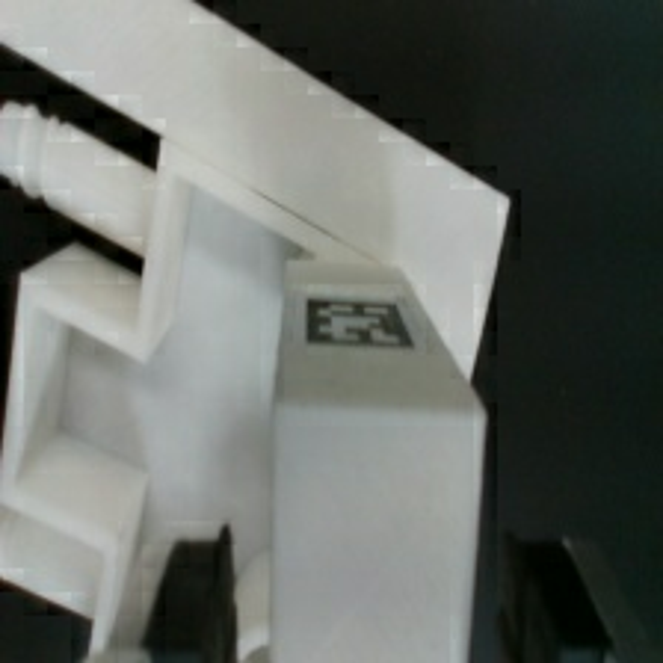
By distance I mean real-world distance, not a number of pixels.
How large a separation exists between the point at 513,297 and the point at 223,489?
0.354 feet

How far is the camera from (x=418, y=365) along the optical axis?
7.9 centimetres

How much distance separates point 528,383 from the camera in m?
0.17

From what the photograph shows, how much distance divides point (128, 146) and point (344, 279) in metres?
0.08

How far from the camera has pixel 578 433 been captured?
0.17 metres

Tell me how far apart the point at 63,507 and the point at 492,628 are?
5.90 inches

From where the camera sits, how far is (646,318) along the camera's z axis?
0.17 m

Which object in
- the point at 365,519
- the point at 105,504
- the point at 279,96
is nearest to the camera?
the point at 365,519

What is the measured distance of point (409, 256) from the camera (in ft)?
0.42

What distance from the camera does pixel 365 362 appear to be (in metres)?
0.08

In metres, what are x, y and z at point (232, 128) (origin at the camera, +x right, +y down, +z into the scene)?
(-0.027, -0.029, 0.122)

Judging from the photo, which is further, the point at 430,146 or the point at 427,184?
the point at 430,146

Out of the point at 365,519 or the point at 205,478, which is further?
the point at 205,478

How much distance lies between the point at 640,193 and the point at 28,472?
20.2 centimetres

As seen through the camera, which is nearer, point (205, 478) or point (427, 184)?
point (427, 184)

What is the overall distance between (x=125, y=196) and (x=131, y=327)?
0.85 inches

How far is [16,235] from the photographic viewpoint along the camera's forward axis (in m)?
0.15

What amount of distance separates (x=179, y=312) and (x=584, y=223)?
13.8cm

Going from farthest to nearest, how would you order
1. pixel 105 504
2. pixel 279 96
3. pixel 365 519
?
pixel 105 504, pixel 279 96, pixel 365 519

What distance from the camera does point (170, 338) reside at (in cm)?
15.6

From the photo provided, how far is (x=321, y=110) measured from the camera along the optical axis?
122mm

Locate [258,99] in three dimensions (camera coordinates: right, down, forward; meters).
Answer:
(-0.020, -0.033, 0.121)

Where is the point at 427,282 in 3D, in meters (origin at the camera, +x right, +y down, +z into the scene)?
(0.025, -0.007, 0.130)
